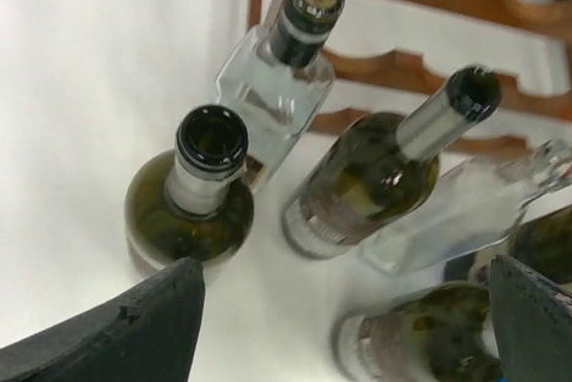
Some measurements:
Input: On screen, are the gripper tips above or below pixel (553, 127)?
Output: Below.
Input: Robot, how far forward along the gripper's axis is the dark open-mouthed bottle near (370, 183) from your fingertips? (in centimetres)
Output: Around 15.1 centimetres.
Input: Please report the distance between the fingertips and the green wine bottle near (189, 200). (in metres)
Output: Around 0.128 metres.
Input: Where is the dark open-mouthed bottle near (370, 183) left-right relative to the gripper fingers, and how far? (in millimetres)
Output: Right: 16 millimetres.
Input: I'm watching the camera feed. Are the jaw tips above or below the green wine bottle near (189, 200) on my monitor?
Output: Below.
